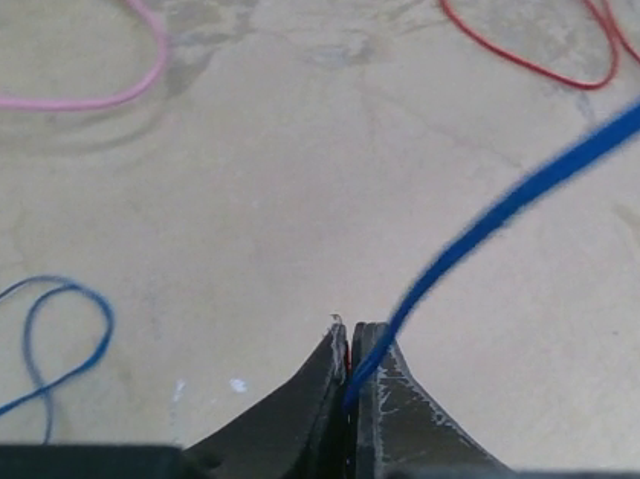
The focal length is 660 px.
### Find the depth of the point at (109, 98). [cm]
The camera is 29.8 cm from the point at (109, 98).

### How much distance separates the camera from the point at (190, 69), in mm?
321 mm.

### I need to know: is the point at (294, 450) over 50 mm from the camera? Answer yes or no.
yes

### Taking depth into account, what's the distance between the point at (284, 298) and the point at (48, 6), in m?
Straight line: 0.176 m.

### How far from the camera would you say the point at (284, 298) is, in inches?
It's 10.9 in away.

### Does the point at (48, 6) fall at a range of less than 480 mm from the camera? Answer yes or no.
yes

